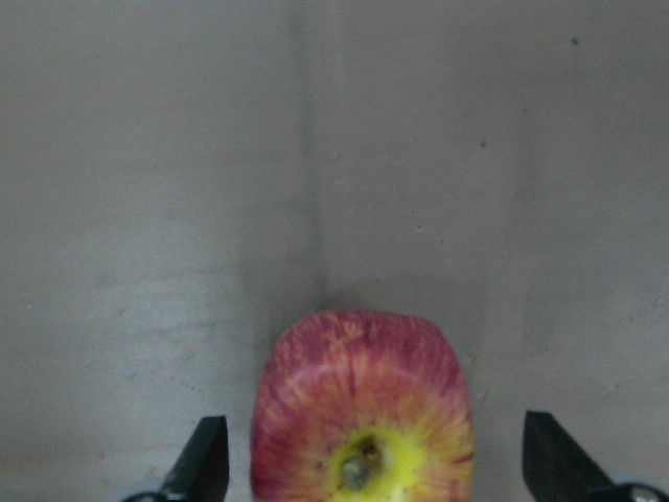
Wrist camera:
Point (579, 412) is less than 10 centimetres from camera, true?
no
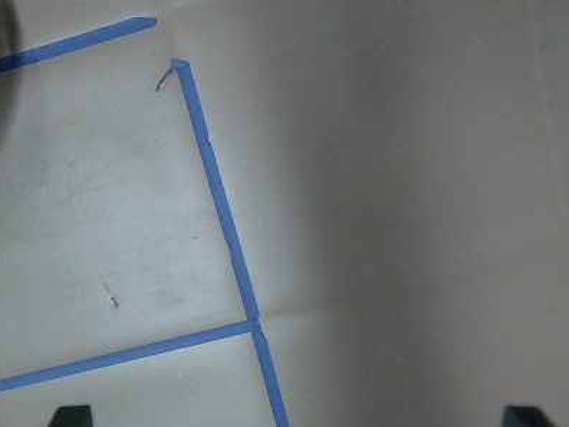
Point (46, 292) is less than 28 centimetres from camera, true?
no
